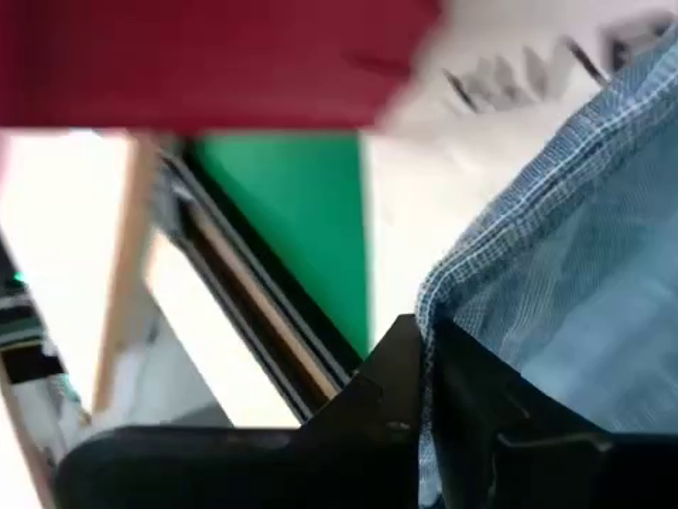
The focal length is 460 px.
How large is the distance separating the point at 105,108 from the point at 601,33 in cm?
19.2

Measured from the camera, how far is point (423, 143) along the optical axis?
0.25m

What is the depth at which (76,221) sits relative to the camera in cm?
64.1

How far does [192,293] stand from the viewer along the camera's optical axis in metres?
0.45

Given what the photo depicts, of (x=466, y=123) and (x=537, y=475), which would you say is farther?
(x=466, y=123)

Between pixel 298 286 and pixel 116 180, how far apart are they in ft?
1.00

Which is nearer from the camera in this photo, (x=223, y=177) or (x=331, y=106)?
(x=331, y=106)

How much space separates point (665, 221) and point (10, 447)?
5.708 ft

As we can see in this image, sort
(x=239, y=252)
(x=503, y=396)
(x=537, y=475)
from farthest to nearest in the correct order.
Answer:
(x=239, y=252) → (x=503, y=396) → (x=537, y=475)

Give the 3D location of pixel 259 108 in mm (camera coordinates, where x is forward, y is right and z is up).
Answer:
(193, -33, 61)

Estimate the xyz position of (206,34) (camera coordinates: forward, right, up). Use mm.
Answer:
(158, -45, 75)

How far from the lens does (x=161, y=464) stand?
0.04 m

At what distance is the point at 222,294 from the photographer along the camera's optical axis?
0.40 metres

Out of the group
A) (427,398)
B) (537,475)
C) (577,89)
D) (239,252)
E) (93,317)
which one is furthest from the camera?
(93,317)

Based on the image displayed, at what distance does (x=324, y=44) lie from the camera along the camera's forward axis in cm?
18.7

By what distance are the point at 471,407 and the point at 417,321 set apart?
0.114 feet

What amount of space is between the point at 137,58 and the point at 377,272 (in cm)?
17.4

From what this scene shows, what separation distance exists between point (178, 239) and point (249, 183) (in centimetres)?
13.0

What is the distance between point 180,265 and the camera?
18.28 inches

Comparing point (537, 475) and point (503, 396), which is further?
point (503, 396)

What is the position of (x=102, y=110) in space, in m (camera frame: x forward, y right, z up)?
(0.157, -0.079, 0.048)

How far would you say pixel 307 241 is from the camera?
1.068ft

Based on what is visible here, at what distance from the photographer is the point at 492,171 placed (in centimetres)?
22.1
